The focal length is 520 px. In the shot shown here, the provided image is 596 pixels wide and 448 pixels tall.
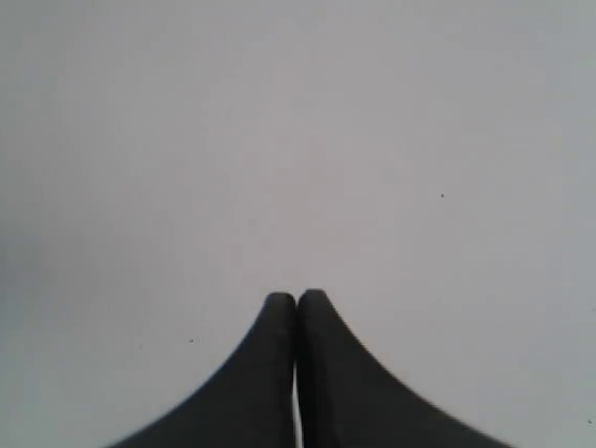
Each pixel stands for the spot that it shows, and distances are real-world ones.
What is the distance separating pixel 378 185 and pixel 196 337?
0.115 m

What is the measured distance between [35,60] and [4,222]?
79mm

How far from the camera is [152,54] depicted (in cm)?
21.9

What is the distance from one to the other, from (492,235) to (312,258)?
7.7 cm

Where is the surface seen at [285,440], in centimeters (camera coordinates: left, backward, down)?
(0.1, -6.1, 2.5)

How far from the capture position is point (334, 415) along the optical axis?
0.068 m

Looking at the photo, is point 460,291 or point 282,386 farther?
point 460,291

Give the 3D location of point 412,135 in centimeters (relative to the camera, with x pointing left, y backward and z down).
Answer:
(-4.7, -21.3, -3.7)

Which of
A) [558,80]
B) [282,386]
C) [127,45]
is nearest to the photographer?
[282,386]

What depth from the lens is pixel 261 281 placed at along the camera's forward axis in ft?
0.787

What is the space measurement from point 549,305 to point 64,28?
23.8 cm

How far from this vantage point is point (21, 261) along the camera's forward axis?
0.838 feet

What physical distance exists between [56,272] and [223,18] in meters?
0.146

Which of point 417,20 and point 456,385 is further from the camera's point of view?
point 456,385

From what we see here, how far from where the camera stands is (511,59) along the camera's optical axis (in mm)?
200

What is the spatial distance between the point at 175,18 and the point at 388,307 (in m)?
0.155

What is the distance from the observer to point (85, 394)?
0.271 m

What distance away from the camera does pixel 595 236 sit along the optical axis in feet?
0.698

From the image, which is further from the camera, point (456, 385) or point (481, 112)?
point (456, 385)

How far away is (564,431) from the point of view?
0.777ft

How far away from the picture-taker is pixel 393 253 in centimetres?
22.8

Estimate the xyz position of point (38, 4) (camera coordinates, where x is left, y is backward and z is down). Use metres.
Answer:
(0.111, -0.221, -0.094)

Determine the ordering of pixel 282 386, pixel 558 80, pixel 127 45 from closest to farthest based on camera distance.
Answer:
pixel 282 386
pixel 558 80
pixel 127 45
